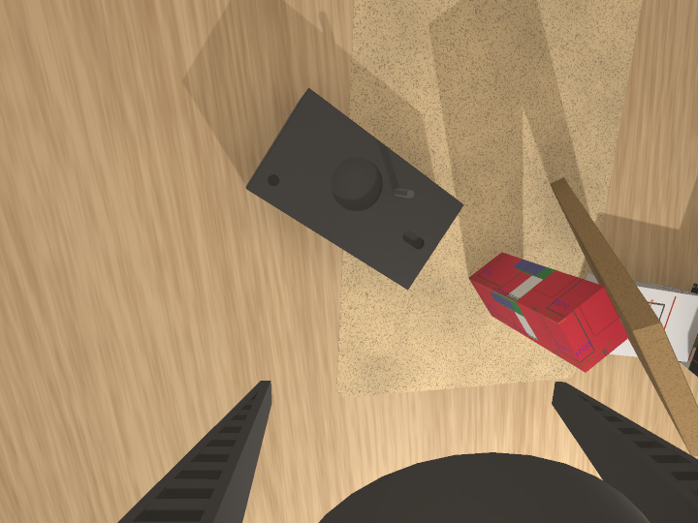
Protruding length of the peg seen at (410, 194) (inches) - 1.0 inches
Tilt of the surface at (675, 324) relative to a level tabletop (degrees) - 0°
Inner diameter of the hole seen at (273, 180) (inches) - 0.3 inches
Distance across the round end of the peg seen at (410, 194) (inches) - 0.2 inches
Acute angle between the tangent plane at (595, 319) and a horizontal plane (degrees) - 0°
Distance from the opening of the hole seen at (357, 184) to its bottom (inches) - 0.2 inches
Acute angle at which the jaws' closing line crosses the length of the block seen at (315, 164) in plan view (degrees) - 33°
